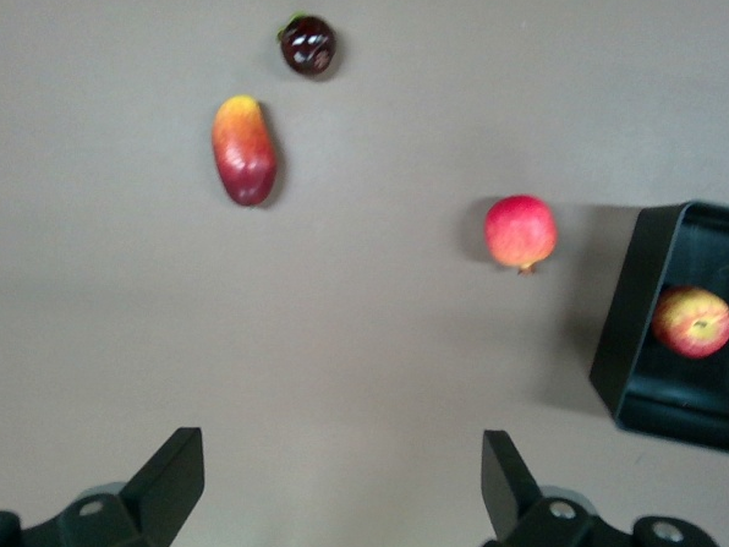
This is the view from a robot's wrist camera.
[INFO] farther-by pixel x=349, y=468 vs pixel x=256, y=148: 11 centimetres
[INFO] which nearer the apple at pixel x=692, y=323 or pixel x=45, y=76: the apple at pixel x=692, y=323
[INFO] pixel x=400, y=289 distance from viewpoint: 58 centimetres
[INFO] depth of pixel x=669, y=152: 52 centimetres
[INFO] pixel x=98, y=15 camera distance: 56 centimetres
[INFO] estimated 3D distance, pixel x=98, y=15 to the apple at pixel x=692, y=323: 75 centimetres
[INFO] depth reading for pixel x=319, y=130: 56 centimetres
